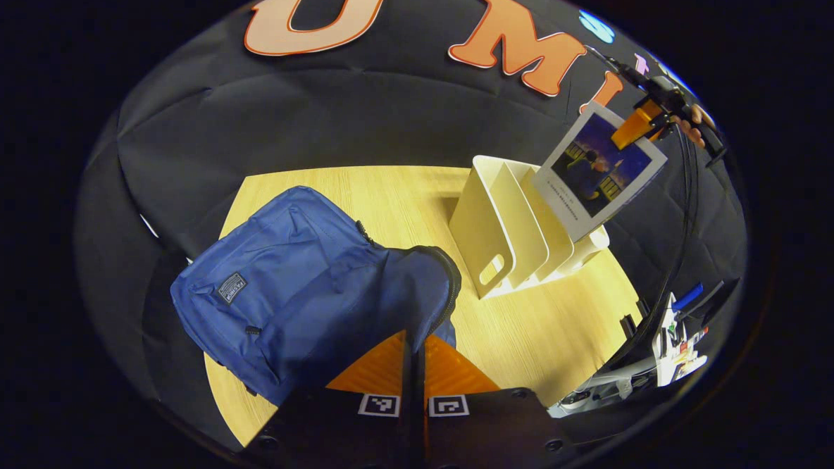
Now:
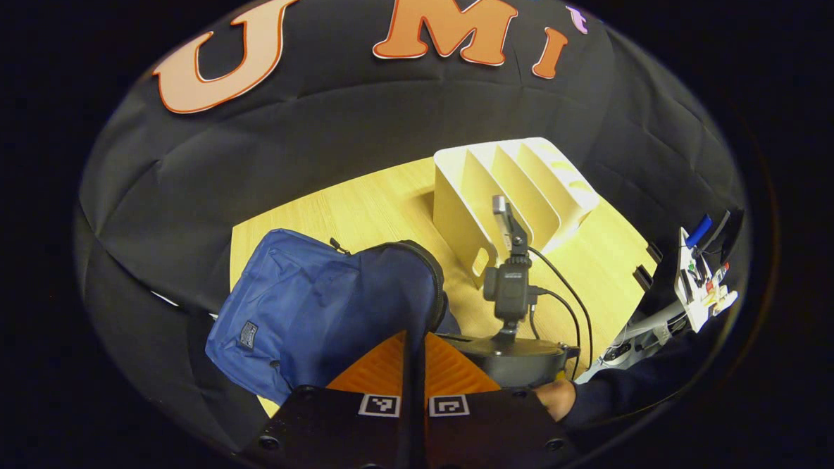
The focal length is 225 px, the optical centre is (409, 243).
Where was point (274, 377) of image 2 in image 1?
[243, 343]
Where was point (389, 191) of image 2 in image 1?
[412, 185]
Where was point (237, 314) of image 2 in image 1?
[226, 259]
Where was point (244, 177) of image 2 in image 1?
[277, 131]
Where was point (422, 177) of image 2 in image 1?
[446, 183]
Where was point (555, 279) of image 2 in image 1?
[549, 308]
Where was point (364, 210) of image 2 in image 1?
[384, 197]
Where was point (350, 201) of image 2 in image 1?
[372, 185]
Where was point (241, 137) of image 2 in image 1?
[294, 90]
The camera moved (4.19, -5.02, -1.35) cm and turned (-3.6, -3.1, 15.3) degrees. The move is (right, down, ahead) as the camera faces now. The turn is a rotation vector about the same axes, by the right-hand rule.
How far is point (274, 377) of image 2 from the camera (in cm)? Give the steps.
In image 1: (243, 343)
Lens distortion: too large to triangulate
Depth by eye ≈ 22.5 cm
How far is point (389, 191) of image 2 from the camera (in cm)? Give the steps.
In image 1: (412, 185)
Lens distortion: too large to triangulate
Depth by eye ≈ 57.7 cm
